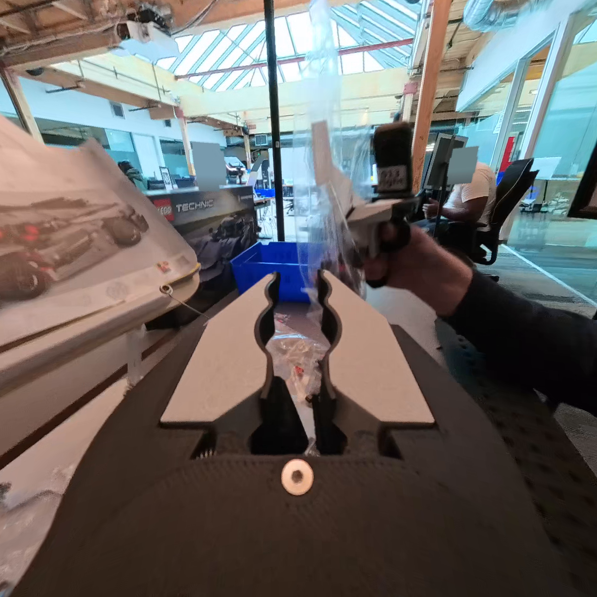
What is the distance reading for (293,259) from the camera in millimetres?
784

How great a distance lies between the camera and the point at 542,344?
31.6cm

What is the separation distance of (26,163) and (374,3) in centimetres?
603.7

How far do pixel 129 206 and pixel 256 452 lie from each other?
310mm

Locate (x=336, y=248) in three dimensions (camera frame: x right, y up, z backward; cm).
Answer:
(3.0, 4.0, -20.2)

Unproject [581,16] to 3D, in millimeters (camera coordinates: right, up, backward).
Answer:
(2951, 2944, -2652)

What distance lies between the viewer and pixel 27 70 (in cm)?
470.0

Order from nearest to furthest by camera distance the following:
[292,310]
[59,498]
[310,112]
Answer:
[310,112] → [59,498] → [292,310]

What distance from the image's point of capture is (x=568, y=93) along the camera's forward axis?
2821 mm

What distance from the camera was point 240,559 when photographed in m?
0.040

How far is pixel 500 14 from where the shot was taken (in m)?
3.117

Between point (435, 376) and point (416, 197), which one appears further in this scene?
point (416, 197)

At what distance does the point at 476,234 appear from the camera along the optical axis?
1813 millimetres

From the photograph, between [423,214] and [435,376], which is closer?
[435,376]

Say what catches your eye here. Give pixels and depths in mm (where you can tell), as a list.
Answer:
- bench (419, 338)
- instruction booklet (78, 227): 255 mm
- blue bin (268, 269)

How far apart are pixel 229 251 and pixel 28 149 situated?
420 millimetres

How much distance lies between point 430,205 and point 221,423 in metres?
2.059

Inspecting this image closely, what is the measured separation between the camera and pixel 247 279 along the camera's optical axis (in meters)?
0.624
